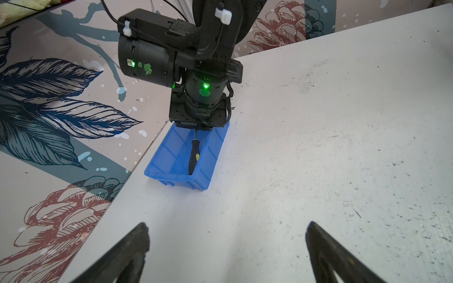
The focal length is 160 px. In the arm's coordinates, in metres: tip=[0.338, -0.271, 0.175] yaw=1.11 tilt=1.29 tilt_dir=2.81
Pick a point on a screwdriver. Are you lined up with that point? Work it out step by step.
Screwdriver: pixel (193, 157)
Going straight down, the gripper lands at: (278, 272)
Offset right in the picture ≈ -0.118 m
Offset up in the picture ≈ 0.176 m
Picture right, in the arm's axes = (cos(yaw), sin(yaw)) = (cos(1.11), sin(1.11)) = (0.445, 0.896)
Picture up, in the arm's axes = (-sin(yaw), cos(yaw)) = (-0.896, 0.445)
Move = offset right · picture right + offset up · picture up = -0.118 · (0.445, 0.896) + 0.176 · (-0.896, 0.445) = (-0.210, -0.027) m
Target = tip + move = (0.338, -0.271) + (-0.210, -0.027) = (0.128, -0.298) m
Distance to move = √((-0.210)² + (-0.027)²) = 0.212 m
Lined up (within 0.02 m)? 0.212 ≥ 0.02, so no
